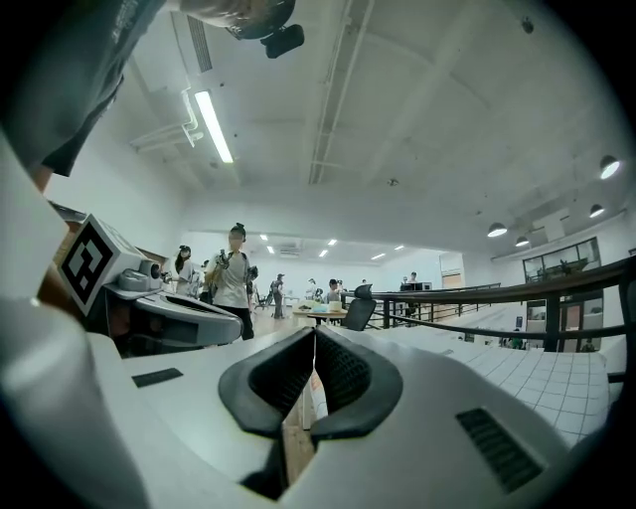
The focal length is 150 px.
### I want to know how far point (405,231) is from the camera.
About 10.8 ft

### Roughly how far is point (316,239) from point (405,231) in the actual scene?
About 7.1 ft

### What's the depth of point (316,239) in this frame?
About 10.4 ft

